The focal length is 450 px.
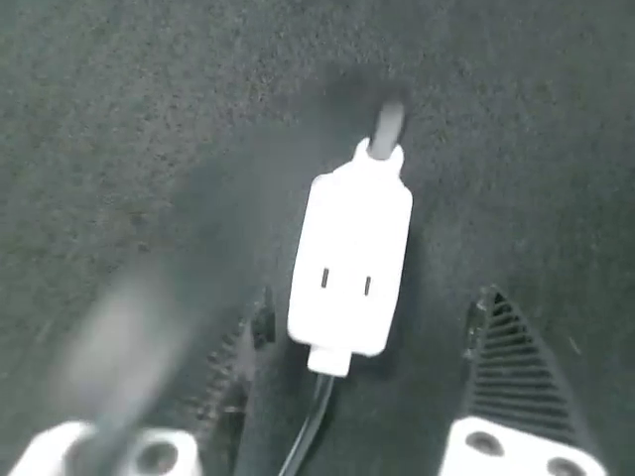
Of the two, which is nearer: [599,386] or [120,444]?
[120,444]

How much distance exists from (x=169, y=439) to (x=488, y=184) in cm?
12.1

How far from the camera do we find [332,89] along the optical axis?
0.156 meters

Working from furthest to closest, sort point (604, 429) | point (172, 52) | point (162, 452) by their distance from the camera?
1. point (172, 52)
2. point (604, 429)
3. point (162, 452)

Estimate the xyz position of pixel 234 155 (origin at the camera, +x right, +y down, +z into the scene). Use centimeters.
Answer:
(-2.6, -2.6, 15.1)

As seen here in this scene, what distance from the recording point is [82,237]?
14.6 centimetres

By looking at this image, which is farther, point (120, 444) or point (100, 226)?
point (100, 226)

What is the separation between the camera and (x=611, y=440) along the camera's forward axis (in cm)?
13.4

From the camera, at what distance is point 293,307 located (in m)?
0.128

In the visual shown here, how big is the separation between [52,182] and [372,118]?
109 mm

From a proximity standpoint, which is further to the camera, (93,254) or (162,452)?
(93,254)

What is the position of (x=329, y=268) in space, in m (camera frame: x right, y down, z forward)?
(0.005, 0.010, 0.125)

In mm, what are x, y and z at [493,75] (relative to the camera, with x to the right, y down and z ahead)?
(63, -54, 157)

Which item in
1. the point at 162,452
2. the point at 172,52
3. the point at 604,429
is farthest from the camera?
the point at 172,52

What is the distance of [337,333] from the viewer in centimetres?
12.4

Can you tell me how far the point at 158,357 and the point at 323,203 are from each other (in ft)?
0.227

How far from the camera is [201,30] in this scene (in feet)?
0.526

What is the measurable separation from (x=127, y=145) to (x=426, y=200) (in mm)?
101

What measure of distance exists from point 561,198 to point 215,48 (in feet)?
0.419

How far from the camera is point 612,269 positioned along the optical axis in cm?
14.4

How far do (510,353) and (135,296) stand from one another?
0.354 feet

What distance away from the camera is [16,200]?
0.485 ft

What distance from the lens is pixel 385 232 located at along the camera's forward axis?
0.124m
